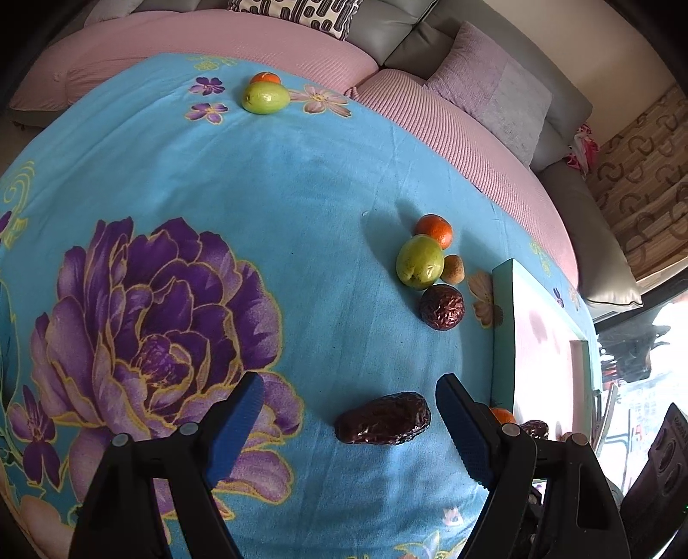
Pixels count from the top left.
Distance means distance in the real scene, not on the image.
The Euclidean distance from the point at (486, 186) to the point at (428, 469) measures 460 mm.
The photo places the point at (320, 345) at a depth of 154 mm.
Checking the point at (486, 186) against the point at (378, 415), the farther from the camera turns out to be the point at (486, 186).
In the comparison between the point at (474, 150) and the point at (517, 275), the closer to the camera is the point at (517, 275).
